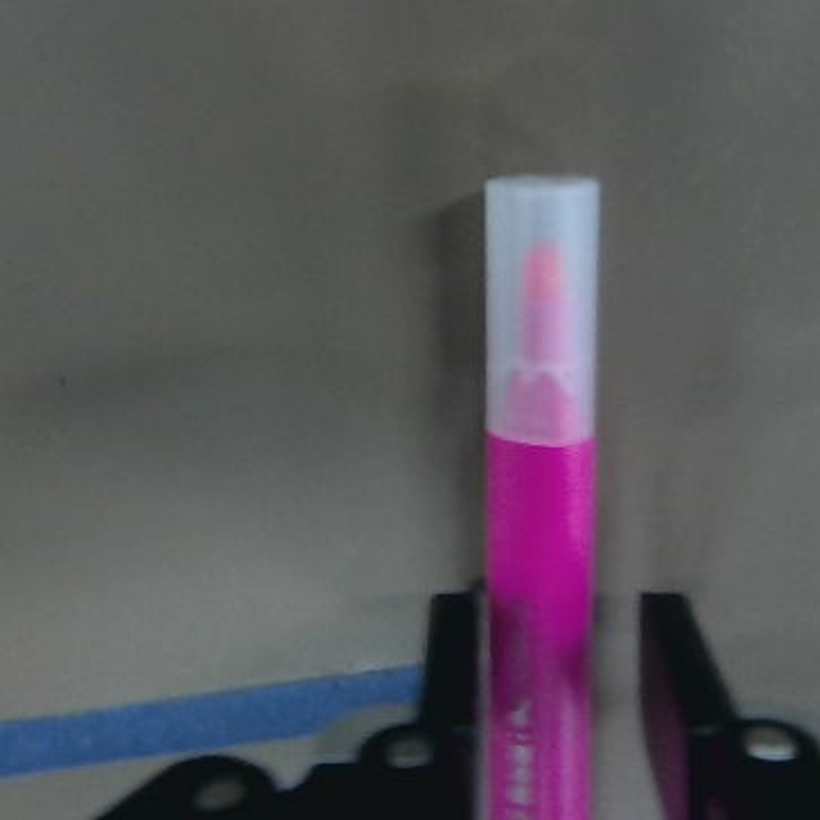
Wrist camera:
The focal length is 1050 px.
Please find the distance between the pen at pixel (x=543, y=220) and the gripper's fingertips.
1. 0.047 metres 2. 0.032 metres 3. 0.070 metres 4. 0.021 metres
3.

